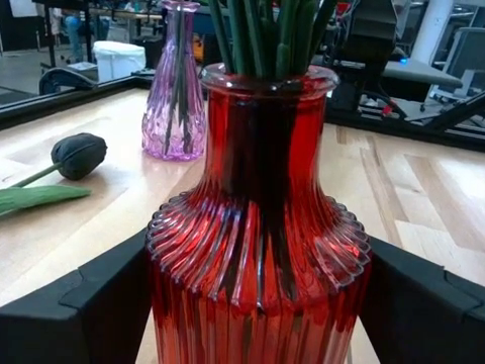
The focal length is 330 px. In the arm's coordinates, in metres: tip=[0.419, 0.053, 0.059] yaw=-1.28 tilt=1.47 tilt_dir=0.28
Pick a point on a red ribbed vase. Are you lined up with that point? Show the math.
Red ribbed vase: pixel (259, 243)
Going straight down, the gripper lands: below the image
Error right in the image: about -0.006 m
Error up in the image: about -0.033 m (measured in the arm's xy plane; from this camera angle, the point appears above the landing spot)
Image right, in the arm's axes = (cos(yaw), sin(yaw)) = (cos(-1.28), sin(-1.28)) = (0.287, -0.958)
Image up, in the arm's axes = (-sin(yaw), cos(yaw)) = (0.958, 0.287)
Move = error right * image right + error up * image up = -0.006 * (0.287, -0.958) + (-0.033) * (0.958, 0.287) = (-0.033, -0.004) m
New position = tip + move = (0.419, 0.053) + (-0.033, -0.004) = (0.386, 0.049) m
Length of the move = sqrt((-0.033)^2 + (-0.004)^2) = 0.033 m
Lined up (within 0.02 m)? 0.033 >= 0.02, so no
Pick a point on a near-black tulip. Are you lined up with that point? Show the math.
Near-black tulip: pixel (79, 154)
Going straight down, the gripper lands: below the image
Error right in the image: about -0.121 m
Error up in the image: about 0.159 m
Image right, in the arm's axes = (cos(yaw), sin(yaw)) = (cos(-1.28), sin(-1.28)) = (0.287, -0.958)
Image up, in the arm's axes = (-sin(yaw), cos(yaw)) = (0.958, 0.287)
Move = error right * image right + error up * image up = -0.121 * (0.287, -0.958) + 0.159 * (0.958, 0.287) = (0.118, 0.162) m
New position = tip + move = (0.419, 0.053) + (0.118, 0.162) = (0.537, 0.215) m
Length of the move = sqrt(0.118^2 + 0.162^2) = 0.200 m
Lined up (within 0.02 m)? 0.200 >= 0.02, so no
